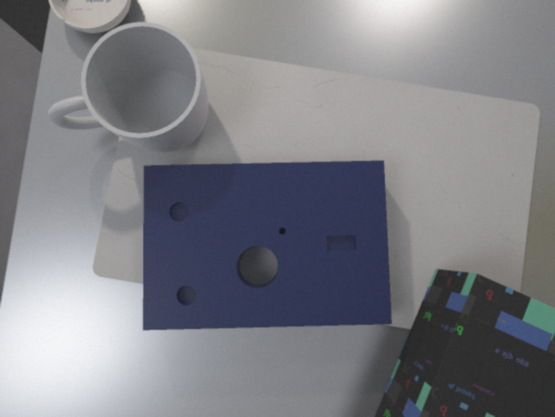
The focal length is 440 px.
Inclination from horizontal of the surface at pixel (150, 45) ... 88°
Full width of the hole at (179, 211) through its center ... 14 millimeters
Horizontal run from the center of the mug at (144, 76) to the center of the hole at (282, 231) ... 143 millimeters
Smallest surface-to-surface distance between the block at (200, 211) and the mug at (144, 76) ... 13 millimeters
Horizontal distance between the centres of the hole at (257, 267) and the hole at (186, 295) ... 57 millimeters
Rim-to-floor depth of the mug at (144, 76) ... 65 millimeters
